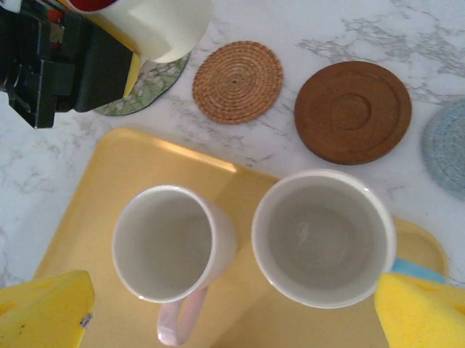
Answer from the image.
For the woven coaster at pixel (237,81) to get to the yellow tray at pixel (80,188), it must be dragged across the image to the left.
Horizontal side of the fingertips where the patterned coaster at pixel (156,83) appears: left
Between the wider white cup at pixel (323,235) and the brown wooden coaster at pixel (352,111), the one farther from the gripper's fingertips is the brown wooden coaster.
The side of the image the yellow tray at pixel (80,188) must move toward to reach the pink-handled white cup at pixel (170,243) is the right.
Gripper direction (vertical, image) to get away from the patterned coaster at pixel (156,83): down.
